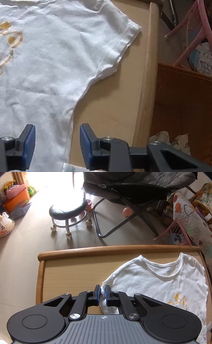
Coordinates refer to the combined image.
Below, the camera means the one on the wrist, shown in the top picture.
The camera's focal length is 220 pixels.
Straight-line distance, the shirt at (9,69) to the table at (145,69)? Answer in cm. 15.9 centimeters.
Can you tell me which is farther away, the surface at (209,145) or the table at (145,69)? The surface at (209,145).
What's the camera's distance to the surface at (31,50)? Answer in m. 0.242 meters.
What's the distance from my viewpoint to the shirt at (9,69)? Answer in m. 0.225 meters.
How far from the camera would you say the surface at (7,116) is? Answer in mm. 201 millimeters.
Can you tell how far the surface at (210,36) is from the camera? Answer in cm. 50.7 centimeters.
